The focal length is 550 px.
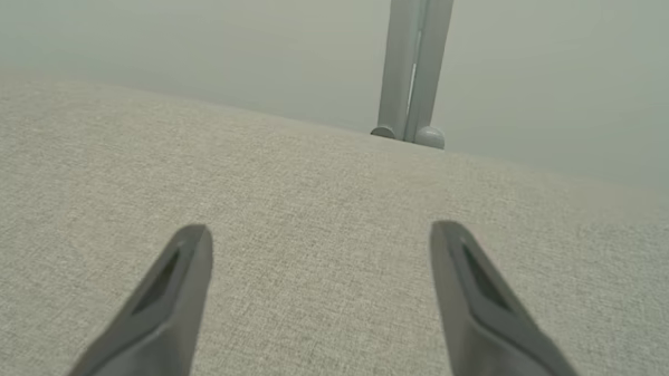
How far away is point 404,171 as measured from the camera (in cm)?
37.6

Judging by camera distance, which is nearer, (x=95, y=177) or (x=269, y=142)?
(x=95, y=177)

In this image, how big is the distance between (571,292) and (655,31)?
0.44 meters

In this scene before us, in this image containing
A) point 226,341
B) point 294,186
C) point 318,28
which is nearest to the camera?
point 226,341

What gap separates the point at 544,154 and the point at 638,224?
14.10 inches

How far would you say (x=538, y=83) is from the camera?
2.134ft

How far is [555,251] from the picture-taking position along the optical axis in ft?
1.02

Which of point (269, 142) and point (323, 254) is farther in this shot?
point (269, 142)

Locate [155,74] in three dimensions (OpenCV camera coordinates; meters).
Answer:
(-0.257, -0.163, 0.775)

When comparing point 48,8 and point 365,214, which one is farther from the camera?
point 48,8

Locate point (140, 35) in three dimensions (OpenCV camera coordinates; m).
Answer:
(-0.271, -0.213, 0.750)

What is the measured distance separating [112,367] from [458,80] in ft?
2.12

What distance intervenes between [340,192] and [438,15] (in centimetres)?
38.1

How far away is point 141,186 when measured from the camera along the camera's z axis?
1.078 ft

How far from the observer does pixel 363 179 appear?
35.8 centimetres

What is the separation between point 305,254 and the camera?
0.29 m

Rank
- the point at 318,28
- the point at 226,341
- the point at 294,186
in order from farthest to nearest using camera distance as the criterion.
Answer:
the point at 318,28, the point at 294,186, the point at 226,341

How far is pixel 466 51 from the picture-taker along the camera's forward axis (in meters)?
0.66

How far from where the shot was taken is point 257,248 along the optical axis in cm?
28.8

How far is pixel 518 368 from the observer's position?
0.255ft

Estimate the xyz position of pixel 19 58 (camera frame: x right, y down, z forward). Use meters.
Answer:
(-0.490, -0.202, 0.822)

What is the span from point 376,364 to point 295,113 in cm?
55.0

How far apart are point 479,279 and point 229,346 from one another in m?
0.16
